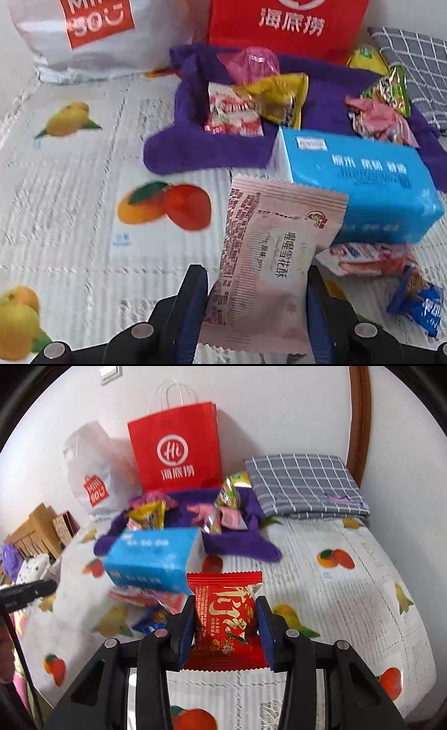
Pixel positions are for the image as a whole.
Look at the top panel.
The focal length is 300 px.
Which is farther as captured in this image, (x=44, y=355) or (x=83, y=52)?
(x=83, y=52)

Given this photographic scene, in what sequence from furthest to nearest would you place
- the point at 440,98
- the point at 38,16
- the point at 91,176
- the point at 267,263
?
the point at 440,98
the point at 38,16
the point at 91,176
the point at 267,263

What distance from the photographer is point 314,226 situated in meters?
0.11

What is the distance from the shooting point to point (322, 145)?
0.812 feet

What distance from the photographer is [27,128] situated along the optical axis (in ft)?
1.03

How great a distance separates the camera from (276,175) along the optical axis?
0.26 metres

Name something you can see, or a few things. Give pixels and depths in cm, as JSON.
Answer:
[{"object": "blue packet", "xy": [419, 303], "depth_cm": 19.6}, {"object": "pale pink snack packet", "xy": [273, 263], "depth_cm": 11.1}, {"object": "purple cloth", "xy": [209, 141], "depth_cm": 27.5}, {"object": "red-white packet", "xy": [366, 258], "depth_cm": 21.0}, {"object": "blue tissue pack", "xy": [360, 185], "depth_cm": 22.2}]

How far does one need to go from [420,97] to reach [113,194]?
1.518 feet

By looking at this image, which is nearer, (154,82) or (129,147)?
(129,147)

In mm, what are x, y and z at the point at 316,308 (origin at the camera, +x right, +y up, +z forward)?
(30, -41, 88)

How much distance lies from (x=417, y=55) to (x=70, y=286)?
0.64 metres

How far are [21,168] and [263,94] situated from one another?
270mm

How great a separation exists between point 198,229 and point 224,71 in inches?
10.07

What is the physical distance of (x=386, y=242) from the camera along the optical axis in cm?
24.8

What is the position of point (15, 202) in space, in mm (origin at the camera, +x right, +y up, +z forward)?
(-207, -17, 245)

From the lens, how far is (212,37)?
15.91 inches

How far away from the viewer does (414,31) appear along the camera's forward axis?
491mm

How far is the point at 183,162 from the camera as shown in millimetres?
283
